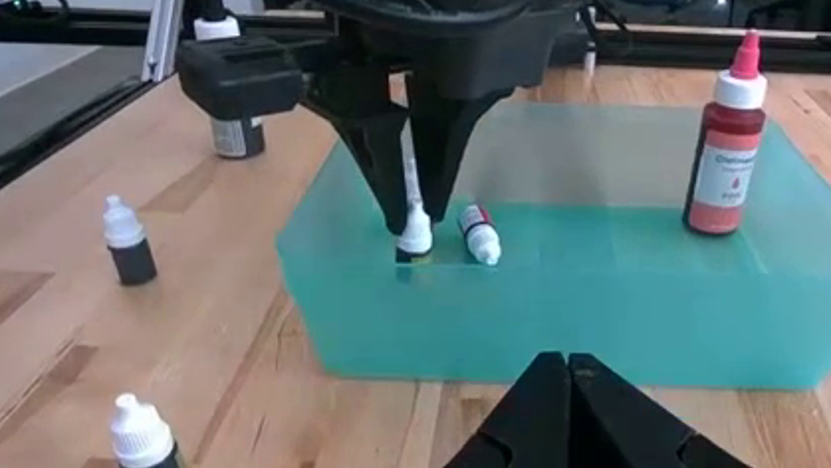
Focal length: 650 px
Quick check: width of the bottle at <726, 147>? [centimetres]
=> 3.2 cm
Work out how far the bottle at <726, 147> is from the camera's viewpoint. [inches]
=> 14.5 in
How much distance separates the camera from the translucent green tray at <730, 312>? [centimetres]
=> 26.0 cm
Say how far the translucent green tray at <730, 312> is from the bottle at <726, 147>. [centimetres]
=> 14.2 cm
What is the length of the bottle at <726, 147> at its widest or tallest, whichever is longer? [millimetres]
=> 117 mm
